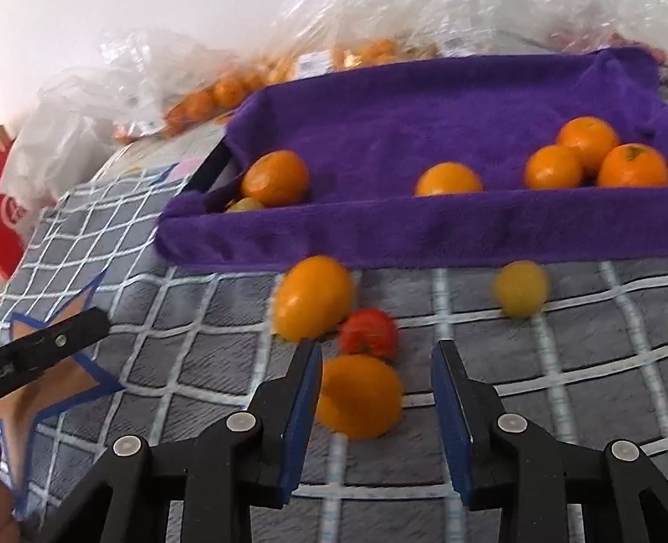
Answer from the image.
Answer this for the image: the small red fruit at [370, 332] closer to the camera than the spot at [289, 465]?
no
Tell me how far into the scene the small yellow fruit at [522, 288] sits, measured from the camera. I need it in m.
approx. 0.141 metres
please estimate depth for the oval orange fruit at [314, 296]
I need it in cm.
approx. 15.8 centimetres
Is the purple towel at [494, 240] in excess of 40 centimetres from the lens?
no
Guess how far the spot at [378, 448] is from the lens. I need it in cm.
approx. 13.0 centimetres
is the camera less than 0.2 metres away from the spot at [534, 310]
yes
